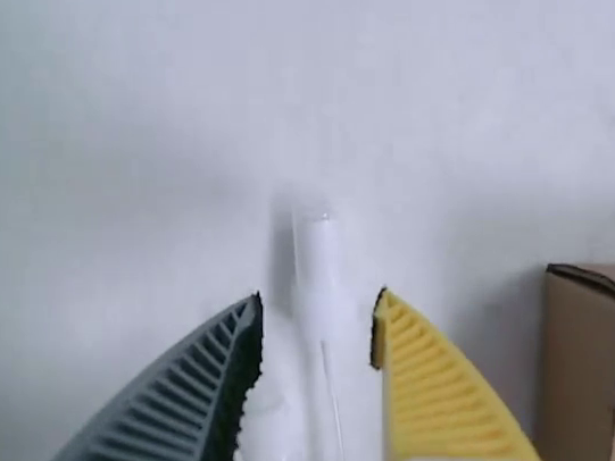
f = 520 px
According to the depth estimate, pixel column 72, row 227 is 18.6 centimeters from the camera.
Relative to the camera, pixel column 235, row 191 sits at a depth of 18.5 centimeters.
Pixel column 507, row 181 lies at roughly 18.7 centimeters from the camera.
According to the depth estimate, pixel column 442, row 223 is 18.8 centimeters from the camera.
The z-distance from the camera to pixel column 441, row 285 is 19.1 centimeters.
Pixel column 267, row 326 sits 19.1 centimeters from the camera.
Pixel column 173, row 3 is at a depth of 17.7 centimeters.
